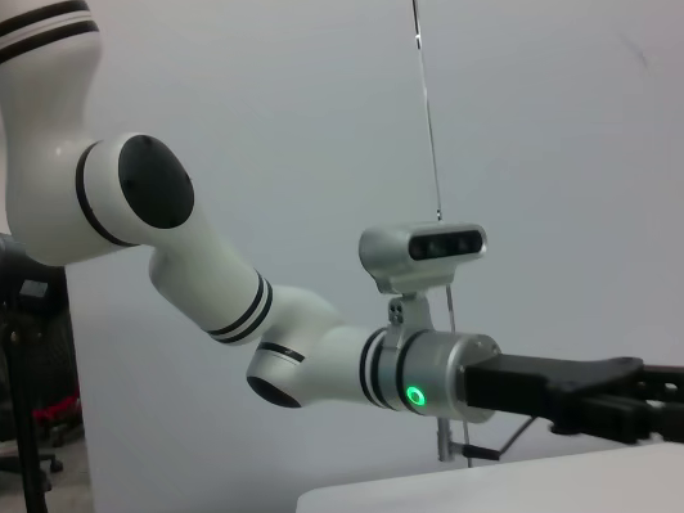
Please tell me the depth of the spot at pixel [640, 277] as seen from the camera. 0.905 m from the camera.
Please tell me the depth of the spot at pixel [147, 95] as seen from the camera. 0.909 m from the camera.
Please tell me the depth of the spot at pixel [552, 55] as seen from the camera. 0.891 m from the camera.
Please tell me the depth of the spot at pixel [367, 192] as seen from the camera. 0.910 m from the camera.
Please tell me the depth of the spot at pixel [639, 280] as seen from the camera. 0.906 m from the camera.
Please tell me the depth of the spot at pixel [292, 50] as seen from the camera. 0.903 m from the camera.
